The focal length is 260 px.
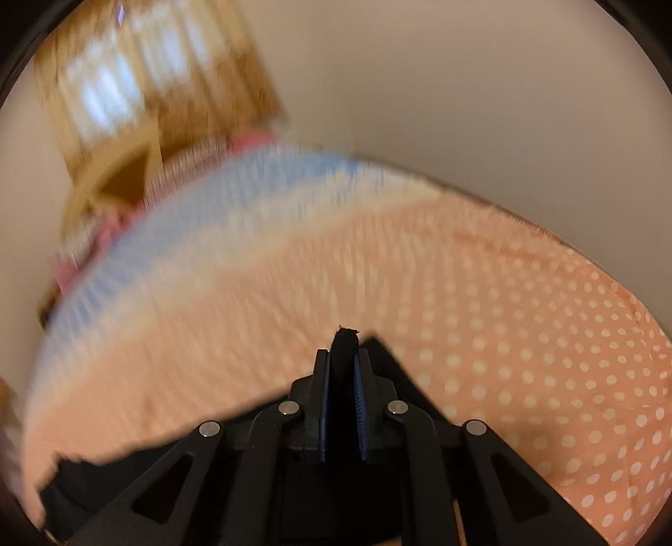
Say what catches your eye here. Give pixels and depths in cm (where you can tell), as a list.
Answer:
- plain wall [482,105]: 69.1 cm
- black pants [345,342]

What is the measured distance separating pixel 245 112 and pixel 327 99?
1.952 ft

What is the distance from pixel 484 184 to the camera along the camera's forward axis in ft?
3.136

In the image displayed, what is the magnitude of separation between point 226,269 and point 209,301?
0.061 meters

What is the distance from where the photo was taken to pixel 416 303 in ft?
0.675

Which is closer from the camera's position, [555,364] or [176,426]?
[555,364]

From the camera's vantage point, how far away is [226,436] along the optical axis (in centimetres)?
6.4

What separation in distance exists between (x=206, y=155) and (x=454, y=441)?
1.511 m

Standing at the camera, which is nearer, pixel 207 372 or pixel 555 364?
pixel 555 364

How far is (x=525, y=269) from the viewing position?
19.4 cm

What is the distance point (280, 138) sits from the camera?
1.539 meters

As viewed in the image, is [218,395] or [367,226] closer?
[218,395]

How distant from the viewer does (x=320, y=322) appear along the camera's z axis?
22.0cm

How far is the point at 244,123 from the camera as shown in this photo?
52.49 inches

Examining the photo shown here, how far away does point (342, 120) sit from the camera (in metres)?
1.622

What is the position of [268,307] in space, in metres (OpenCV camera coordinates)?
(-0.071, 0.019, 0.255)

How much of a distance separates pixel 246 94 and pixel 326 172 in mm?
1342

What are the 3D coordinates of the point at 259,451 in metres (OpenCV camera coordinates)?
(-0.021, 0.043, 0.057)
